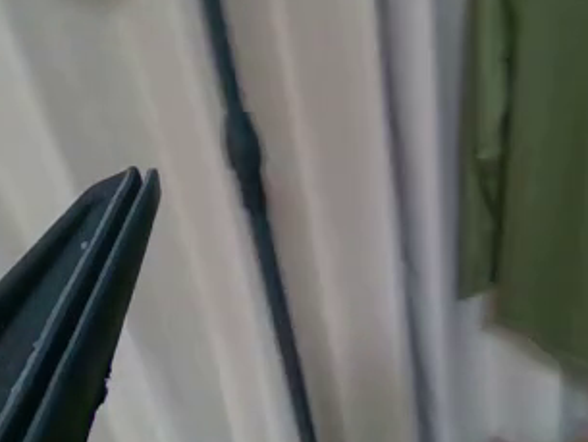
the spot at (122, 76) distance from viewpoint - 28.2 inches
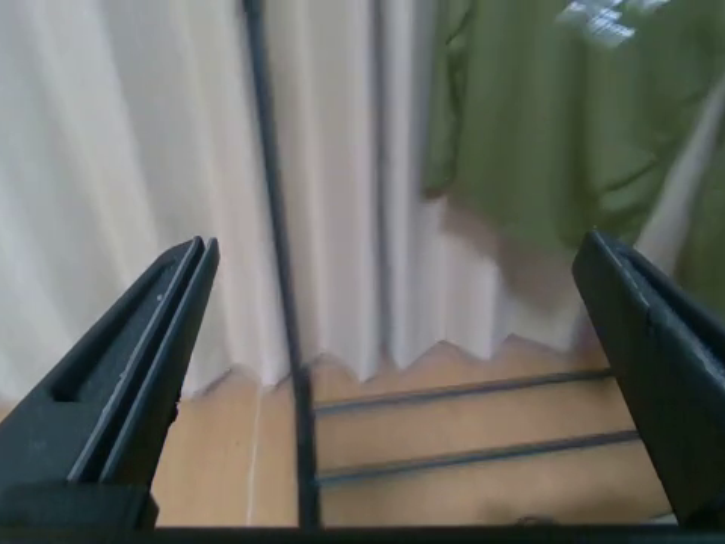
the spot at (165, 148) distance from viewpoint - 30.9 inches
